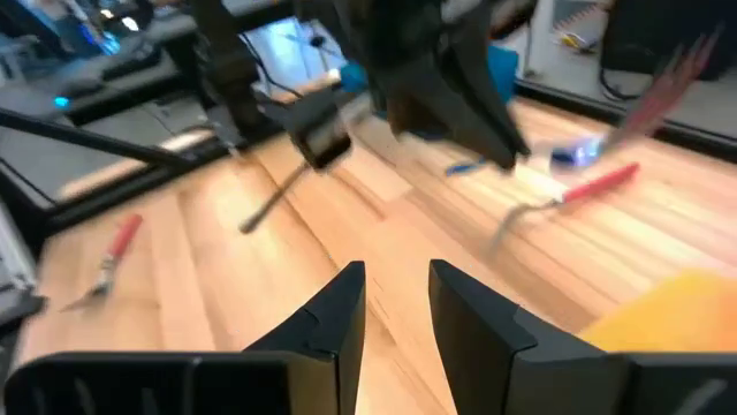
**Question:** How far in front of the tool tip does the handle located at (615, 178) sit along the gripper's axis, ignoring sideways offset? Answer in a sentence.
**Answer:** The approach depth from the fingertips to the handle located at (615, 178) is about 10.9 inches.

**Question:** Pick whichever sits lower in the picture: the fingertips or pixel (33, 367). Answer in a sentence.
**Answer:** In the picture, pixel (33, 367) appears lower than the fingertips.

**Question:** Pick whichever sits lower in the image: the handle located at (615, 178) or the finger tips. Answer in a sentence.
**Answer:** The finger tips are lower in the image.

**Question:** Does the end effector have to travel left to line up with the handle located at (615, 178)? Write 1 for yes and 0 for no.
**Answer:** 0

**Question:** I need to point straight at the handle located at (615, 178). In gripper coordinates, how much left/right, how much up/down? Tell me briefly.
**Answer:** It's 9.8 inches to the right and 1.9 inches down.

